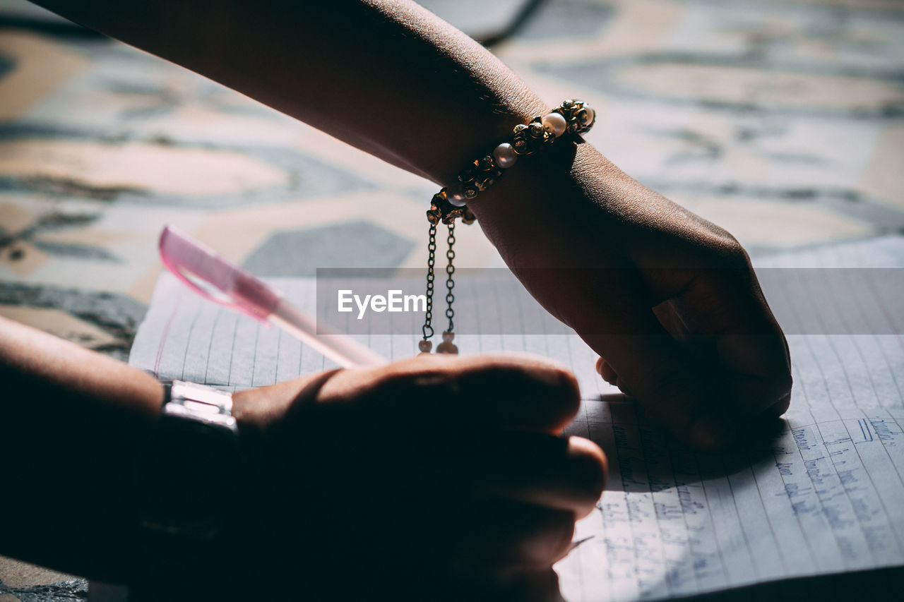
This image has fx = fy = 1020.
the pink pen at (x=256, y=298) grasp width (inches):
0.5
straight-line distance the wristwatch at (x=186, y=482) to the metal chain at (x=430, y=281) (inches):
5.3
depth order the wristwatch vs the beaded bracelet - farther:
beaded bracelet
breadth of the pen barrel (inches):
0.3
